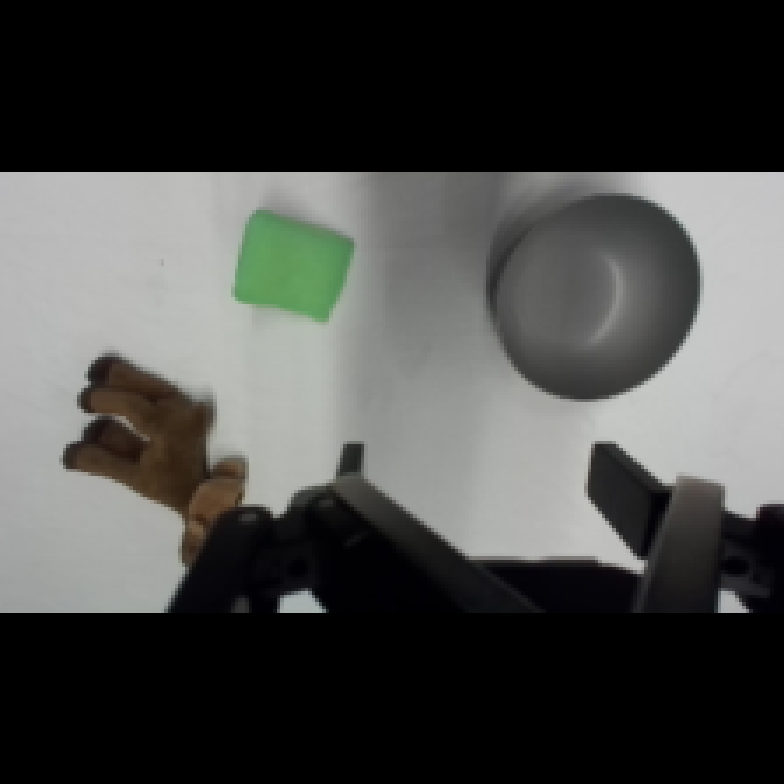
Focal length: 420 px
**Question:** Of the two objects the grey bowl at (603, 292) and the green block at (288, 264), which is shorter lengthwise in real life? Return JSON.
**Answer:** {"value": "green block"}

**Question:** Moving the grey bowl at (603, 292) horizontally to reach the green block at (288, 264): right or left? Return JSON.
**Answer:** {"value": "left"}

